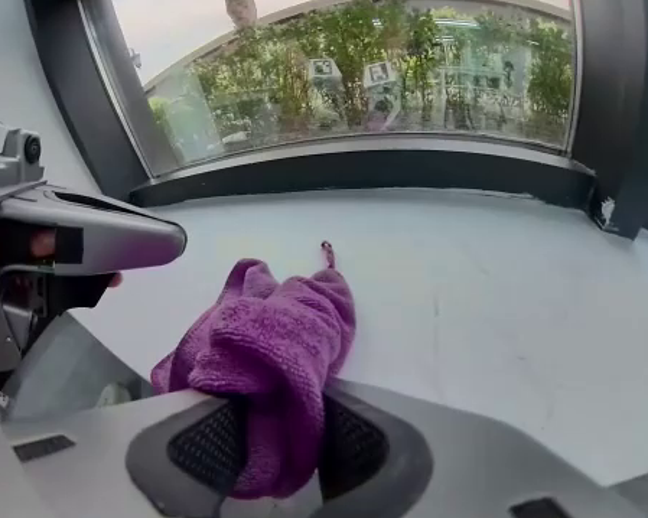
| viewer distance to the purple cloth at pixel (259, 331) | 77 millimetres |
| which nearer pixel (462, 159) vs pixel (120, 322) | pixel (120, 322) |
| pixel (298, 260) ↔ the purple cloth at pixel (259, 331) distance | 131 millimetres |
